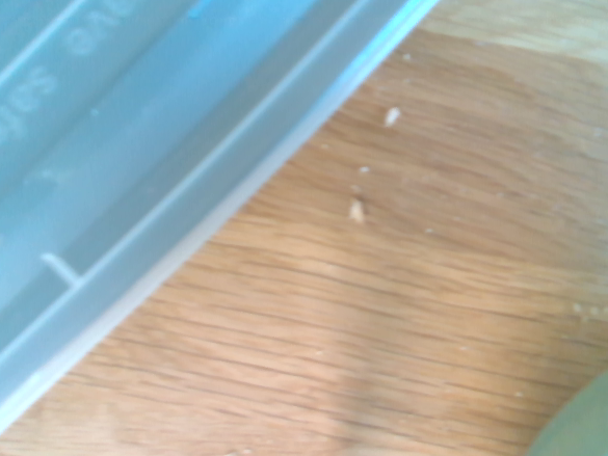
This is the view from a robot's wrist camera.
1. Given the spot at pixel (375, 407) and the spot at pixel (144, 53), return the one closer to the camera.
The spot at pixel (144, 53)
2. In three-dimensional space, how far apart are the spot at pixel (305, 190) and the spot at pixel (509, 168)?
Around 4.8 centimetres
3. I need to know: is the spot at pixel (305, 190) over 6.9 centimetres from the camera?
Yes
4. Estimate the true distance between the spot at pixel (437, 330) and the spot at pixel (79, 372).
Around 8.4 centimetres
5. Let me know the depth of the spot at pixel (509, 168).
Around 14.8 centimetres
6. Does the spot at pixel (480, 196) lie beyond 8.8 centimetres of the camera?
Yes
